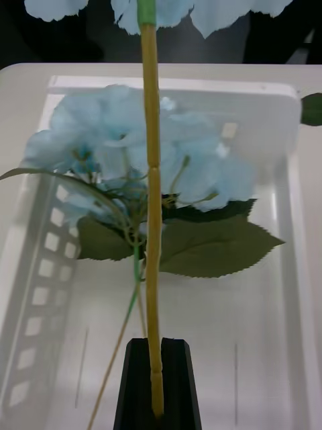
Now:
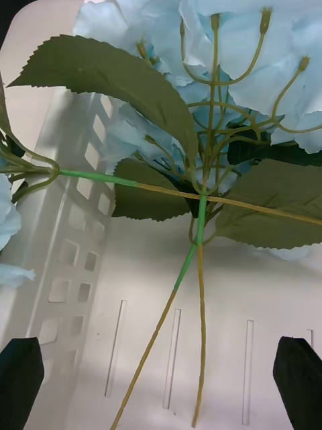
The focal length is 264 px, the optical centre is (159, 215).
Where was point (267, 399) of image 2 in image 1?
[202, 397]
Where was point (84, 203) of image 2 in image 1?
[52, 254]
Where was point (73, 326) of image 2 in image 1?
[47, 352]
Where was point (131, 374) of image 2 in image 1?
[96, 387]
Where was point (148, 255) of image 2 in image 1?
[108, 289]
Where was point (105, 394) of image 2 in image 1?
[76, 406]
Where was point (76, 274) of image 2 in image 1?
[47, 311]
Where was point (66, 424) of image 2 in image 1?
out of view
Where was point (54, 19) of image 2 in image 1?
[25, 85]
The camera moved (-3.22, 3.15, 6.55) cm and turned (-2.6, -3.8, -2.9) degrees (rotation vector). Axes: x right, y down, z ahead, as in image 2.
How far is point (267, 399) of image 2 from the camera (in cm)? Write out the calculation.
Same point in image 1: (202, 397)
Lens distortion: too large to triangulate
Estimated depth ≈ 20.0 cm
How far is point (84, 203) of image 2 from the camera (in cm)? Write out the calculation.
Same point in image 1: (52, 254)
Lens distortion: small
With the camera's turn undone = (52, 254) rotated by (2.6, 3.8, 2.9) degrees = (71, 236)
Shift in y = 236 − 203 = 33 px
Pixels from centre = 236 − 215 = 21 px
Depth = (focal length × move down − pixels from centre × move ahead) / shift = (264 × 3.15 − 21 × 6.55) / 33 = (831.6 − 137.55) / 33 = 694.05 / 33 = 21.0 cm
